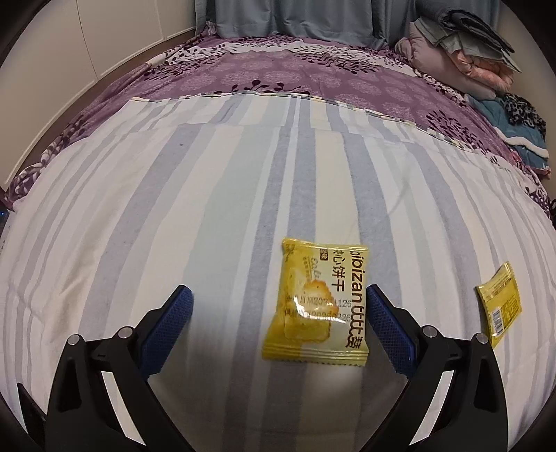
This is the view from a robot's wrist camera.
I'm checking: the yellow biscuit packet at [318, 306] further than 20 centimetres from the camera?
no

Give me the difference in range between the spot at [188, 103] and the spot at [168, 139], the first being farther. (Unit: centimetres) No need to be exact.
15 centimetres

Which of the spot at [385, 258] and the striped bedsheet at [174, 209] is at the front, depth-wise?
the spot at [385, 258]

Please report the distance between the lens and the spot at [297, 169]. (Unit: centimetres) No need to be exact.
18 centimetres

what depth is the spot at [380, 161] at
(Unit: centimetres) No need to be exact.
19 centimetres

